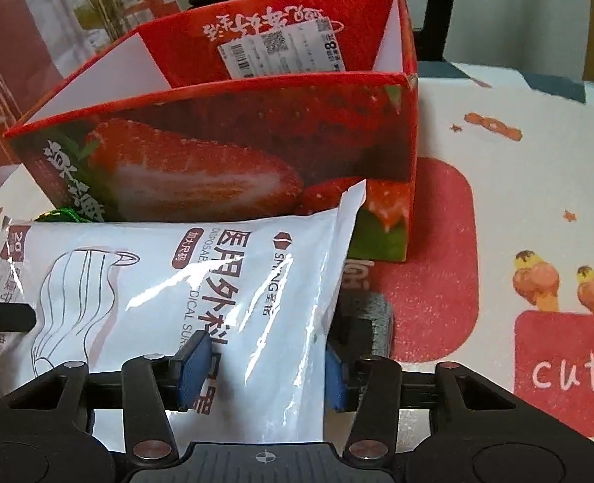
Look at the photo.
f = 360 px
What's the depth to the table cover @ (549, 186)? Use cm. about 25.1 cm
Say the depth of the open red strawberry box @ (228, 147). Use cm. about 19.0 cm
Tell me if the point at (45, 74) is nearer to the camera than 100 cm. yes
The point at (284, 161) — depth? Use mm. about 189 mm
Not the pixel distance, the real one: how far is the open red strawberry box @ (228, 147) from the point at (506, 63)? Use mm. about 1174 mm
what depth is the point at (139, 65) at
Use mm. about 366 mm
